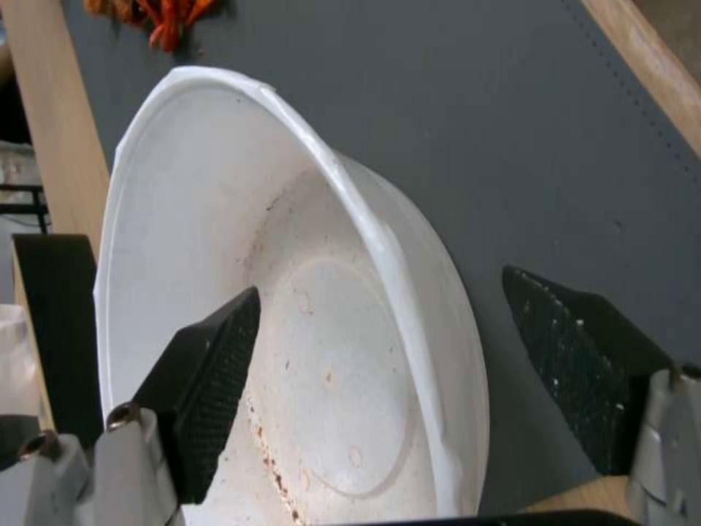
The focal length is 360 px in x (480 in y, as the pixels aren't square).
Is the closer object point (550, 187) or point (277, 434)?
point (550, 187)

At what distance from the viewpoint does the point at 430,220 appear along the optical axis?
0.190 metres

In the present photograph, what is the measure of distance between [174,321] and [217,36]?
0.182 metres

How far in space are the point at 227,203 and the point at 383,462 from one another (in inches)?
5.94

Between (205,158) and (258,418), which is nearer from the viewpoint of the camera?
(205,158)

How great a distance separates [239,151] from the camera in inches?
7.53

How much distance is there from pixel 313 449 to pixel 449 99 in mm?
188

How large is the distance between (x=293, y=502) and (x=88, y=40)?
51.1cm

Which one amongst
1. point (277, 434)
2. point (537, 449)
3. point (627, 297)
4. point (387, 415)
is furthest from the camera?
point (277, 434)

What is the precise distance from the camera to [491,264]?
17.3 centimetres

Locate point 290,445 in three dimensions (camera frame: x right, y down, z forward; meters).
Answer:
(-0.043, 0.096, 0.258)

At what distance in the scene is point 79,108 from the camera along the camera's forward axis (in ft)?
1.677

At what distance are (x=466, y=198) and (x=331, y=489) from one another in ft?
0.551

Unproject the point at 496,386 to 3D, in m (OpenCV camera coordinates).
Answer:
(0.074, 0.045, 0.182)

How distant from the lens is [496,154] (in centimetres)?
16.6

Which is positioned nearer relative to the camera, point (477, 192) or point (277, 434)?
point (477, 192)

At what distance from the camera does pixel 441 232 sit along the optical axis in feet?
0.610

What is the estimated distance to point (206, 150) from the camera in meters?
0.188

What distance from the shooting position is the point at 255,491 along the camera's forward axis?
0.252 meters

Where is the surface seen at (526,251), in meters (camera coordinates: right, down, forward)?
(0.080, -0.005, 0.163)

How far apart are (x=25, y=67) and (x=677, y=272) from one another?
3.086ft

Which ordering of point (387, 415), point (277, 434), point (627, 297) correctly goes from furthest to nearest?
point (277, 434) → point (387, 415) → point (627, 297)

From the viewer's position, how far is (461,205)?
0.179 meters
